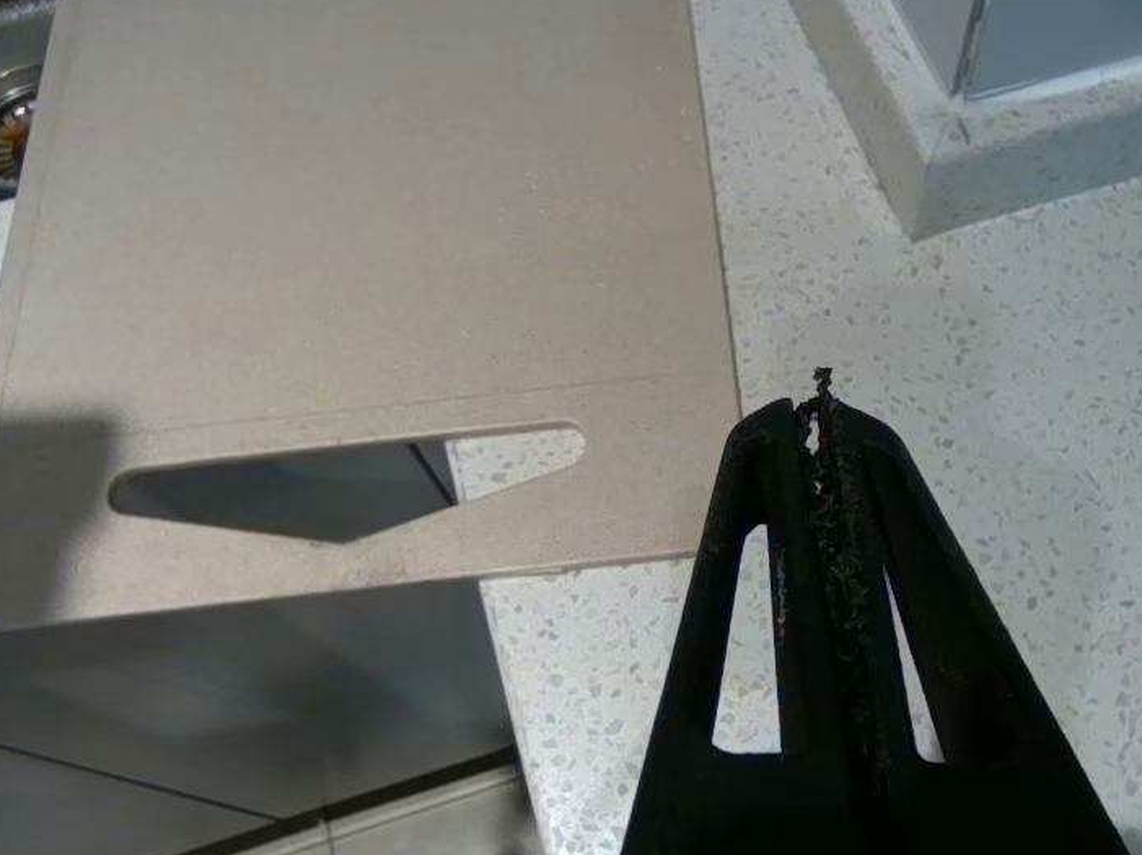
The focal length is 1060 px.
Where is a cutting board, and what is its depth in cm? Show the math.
Location: (364, 210)
Endpoints: (5, 258), (720, 258)
Span in the image = 720 − 5 = 715 px
Actual span ≈ 26.0 cm
Depth = focal length × actual span ÷ span in the image = 1060 × 26.0 ÷ 715 = 38.5 cm
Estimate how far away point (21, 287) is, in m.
0.374
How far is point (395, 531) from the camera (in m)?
0.331
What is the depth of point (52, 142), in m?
0.400
